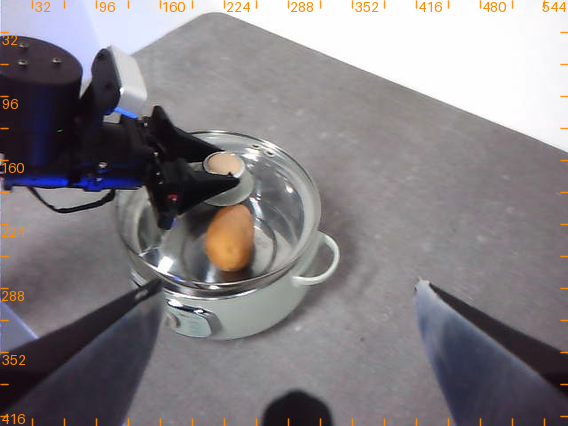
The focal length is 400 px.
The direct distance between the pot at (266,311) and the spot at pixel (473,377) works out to thirty-nine centimetres.
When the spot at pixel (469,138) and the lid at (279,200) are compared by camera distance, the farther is the spot at pixel (469,138).
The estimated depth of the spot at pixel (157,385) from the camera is forty-nine centimetres.
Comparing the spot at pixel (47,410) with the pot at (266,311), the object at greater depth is the pot at (266,311).
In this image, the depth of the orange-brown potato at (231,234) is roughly fifty centimetres.
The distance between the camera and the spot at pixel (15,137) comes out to thirty-one centimetres.
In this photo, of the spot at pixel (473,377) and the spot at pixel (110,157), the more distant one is the spot at pixel (110,157).
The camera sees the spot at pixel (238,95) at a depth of eighty-four centimetres.
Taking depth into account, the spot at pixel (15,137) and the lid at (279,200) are thirty-one centimetres apart.
